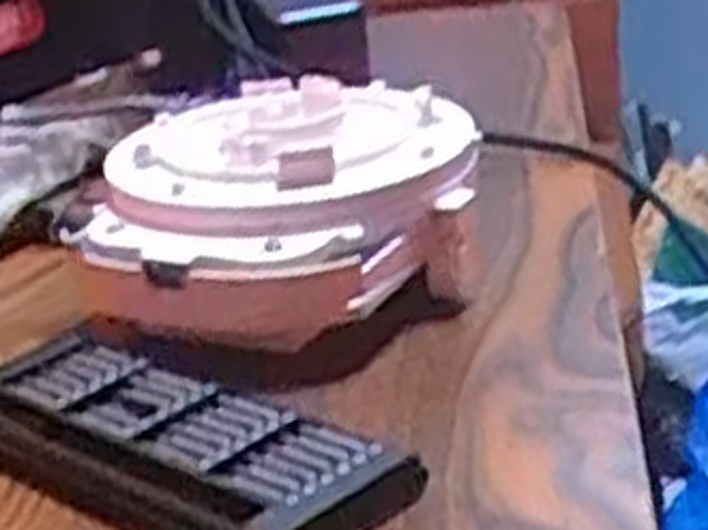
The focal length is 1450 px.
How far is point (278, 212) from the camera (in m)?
0.517
